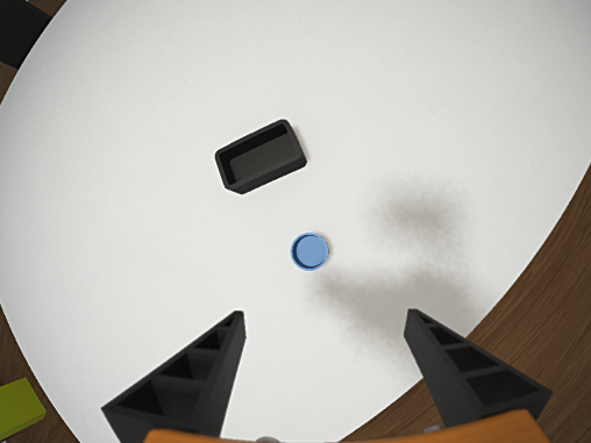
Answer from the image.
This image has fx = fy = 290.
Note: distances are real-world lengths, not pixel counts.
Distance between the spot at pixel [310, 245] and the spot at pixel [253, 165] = 10 cm
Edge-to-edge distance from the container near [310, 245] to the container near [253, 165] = 6 cm
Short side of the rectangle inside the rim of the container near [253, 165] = 3 cm
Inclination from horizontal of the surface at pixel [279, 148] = 0 degrees
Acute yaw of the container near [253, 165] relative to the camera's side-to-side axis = 22 degrees
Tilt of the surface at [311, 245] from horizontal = 0 degrees
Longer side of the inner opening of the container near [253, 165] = 7 cm
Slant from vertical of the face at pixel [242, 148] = 4 degrees
